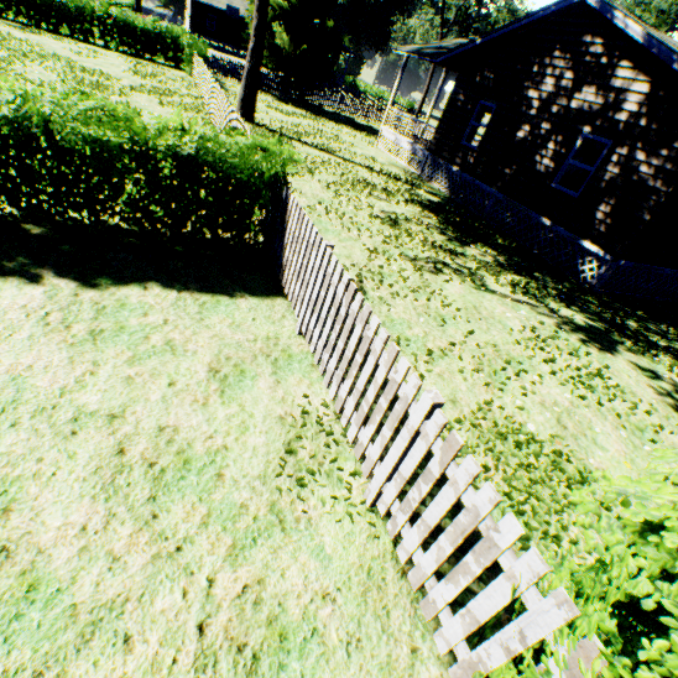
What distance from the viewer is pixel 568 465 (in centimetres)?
508

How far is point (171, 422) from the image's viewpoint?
147 inches

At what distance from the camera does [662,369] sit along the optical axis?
848 centimetres

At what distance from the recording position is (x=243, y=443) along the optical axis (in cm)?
380

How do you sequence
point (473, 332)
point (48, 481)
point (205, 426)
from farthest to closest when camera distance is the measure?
1. point (473, 332)
2. point (205, 426)
3. point (48, 481)

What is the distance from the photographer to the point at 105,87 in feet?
45.6

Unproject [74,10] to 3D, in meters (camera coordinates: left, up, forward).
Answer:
(14.99, 18.64, 20.98)

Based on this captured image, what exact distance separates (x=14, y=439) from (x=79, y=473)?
0.63 metres

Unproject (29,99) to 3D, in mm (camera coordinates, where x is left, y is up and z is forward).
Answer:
(3708, 2866, 4444)

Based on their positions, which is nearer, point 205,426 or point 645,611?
point 645,611

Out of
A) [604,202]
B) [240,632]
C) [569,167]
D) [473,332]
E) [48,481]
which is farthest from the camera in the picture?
[569,167]

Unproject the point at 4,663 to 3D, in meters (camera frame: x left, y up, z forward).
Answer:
(1.86, -1.79, 2.19)

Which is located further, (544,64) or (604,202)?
(544,64)

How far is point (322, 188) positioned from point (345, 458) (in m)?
9.64

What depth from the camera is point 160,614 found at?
2590 millimetres

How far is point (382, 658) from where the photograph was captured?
2.82 metres

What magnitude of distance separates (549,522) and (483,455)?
0.88 metres

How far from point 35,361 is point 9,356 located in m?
0.23

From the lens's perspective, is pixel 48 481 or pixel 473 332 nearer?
pixel 48 481

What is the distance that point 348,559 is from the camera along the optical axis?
327 cm

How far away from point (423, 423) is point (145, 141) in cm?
502

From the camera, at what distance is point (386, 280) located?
785 cm

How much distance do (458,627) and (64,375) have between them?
3900 millimetres
